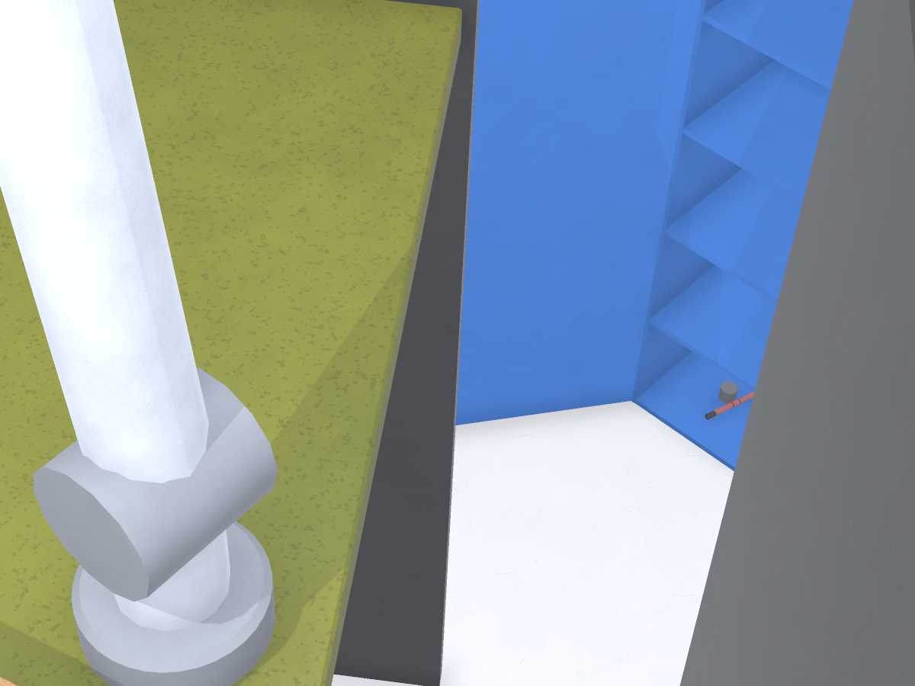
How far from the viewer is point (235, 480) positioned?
0.725 meters

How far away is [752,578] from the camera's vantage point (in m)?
1.312

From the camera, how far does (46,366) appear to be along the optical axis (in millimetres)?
929

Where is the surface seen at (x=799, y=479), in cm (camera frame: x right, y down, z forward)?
(23.0, 9.2, 113.6)

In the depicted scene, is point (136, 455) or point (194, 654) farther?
point (194, 654)

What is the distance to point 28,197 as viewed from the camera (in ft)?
1.969

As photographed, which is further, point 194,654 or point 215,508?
point 194,654

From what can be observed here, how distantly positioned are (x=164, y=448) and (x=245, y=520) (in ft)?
0.587

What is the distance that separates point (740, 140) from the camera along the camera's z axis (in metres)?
1.761

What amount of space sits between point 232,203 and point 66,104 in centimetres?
45.0

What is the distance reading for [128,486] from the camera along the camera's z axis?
696 millimetres

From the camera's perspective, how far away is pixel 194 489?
710mm

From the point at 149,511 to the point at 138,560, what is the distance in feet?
0.069

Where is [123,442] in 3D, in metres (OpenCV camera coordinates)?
(-0.135, 0.040, 0.682)

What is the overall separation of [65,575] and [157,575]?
0.148 metres

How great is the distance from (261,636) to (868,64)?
1.749 ft

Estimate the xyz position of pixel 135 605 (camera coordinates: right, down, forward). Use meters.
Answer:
(-0.146, 0.119, 0.766)

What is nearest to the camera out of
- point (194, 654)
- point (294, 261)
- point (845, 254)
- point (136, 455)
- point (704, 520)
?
point (136, 455)

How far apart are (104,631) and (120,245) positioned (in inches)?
9.12

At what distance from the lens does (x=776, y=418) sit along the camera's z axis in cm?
128.4

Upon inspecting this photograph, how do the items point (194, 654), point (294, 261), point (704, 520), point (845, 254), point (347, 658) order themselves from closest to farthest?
point (194, 654) < point (294, 261) < point (845, 254) < point (347, 658) < point (704, 520)

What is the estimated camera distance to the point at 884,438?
87.0 cm
